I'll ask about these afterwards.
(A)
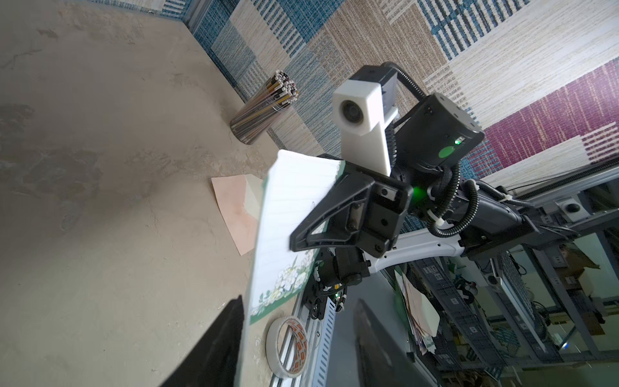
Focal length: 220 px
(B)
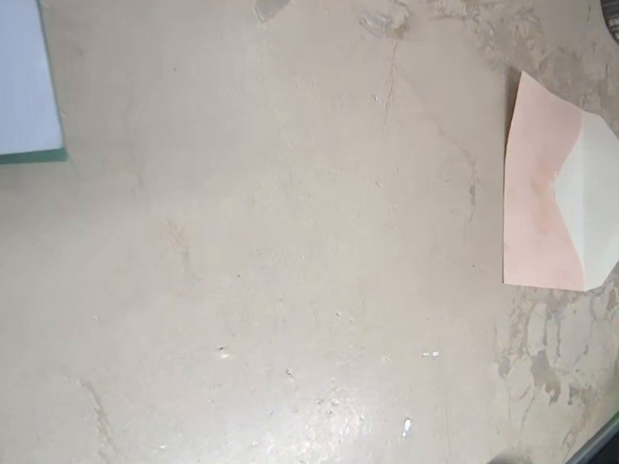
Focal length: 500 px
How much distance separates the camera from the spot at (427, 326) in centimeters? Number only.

33.6

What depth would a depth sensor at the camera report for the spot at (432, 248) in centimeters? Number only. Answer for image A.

45.9

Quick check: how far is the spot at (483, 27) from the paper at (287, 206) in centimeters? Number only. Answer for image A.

67.1

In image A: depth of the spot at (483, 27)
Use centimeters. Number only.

50.3

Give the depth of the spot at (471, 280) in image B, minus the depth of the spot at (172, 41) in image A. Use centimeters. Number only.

-21.2

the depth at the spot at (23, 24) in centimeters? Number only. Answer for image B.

21.9

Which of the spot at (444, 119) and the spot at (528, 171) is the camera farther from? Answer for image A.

spot at (528, 171)

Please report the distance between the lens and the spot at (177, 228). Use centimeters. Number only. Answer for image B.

26.3

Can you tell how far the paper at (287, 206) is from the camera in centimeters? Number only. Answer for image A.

15.2

